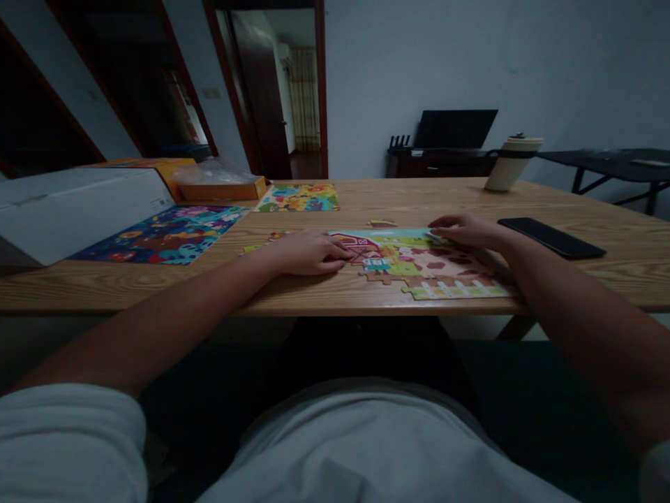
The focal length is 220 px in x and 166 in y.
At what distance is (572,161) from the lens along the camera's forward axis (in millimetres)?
1480

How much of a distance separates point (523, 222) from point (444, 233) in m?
0.252

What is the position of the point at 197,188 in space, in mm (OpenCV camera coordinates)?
(-405, -247, 630)

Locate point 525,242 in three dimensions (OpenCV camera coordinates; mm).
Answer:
(257, -16, 306)

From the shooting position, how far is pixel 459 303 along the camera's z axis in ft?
0.989

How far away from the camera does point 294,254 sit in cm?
29.6

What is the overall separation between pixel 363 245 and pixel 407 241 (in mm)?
90

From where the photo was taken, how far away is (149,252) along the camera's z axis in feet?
1.303

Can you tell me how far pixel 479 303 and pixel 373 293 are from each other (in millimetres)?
140

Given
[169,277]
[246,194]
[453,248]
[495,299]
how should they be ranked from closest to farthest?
[495,299] → [169,277] → [453,248] → [246,194]

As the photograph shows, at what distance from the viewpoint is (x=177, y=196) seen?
63.5cm

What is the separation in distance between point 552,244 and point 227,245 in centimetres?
59.6

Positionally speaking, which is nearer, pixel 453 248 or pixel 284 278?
pixel 284 278

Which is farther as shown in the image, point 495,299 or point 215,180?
point 215,180

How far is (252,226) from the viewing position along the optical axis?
1.641 ft

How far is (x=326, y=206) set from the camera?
1.988ft

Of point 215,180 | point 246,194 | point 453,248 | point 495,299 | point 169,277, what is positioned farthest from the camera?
point 246,194

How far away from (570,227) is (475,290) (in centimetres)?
37.1

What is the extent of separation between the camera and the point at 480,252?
1.318 ft

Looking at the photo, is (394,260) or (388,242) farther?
(388,242)

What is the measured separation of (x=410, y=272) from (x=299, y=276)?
17.5cm

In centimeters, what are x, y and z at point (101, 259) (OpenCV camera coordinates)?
(-41.9, 1.8, 38.2)

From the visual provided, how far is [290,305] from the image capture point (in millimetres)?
286
